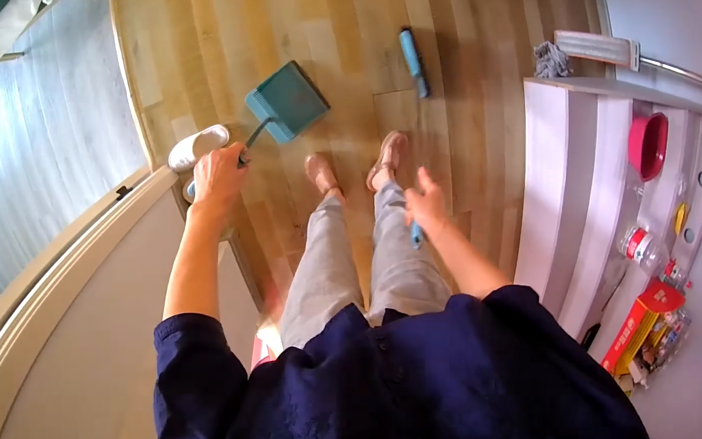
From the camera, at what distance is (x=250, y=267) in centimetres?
131.4

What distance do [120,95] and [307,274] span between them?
106.5cm

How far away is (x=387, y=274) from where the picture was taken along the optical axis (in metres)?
0.65

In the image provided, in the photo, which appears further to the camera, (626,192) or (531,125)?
(531,125)

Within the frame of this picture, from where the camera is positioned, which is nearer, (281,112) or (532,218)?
(281,112)

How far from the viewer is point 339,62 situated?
1.02m

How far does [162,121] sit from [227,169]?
868 mm

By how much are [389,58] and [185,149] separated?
83.4 cm

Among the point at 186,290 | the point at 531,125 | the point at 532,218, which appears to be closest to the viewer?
the point at 186,290

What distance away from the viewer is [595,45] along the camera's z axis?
35.08 inches

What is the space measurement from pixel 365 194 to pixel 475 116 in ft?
1.93

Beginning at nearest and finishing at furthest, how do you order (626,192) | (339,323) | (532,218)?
(339,323) → (626,192) → (532,218)

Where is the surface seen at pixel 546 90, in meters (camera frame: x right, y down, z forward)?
(0.790, -0.505, 0.976)

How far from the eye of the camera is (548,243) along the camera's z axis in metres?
1.28

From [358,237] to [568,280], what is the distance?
3.836 ft

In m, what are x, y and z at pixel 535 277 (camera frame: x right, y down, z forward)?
(0.991, 0.315, 1.428)

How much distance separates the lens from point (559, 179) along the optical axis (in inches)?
43.44

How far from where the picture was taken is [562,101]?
926mm

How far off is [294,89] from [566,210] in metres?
1.24

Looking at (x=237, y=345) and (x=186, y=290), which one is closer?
(x=186, y=290)

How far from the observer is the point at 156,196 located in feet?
2.85

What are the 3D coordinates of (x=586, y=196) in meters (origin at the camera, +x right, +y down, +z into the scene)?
(1.090, -0.097, 1.122)

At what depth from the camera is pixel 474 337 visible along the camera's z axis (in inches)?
10.09
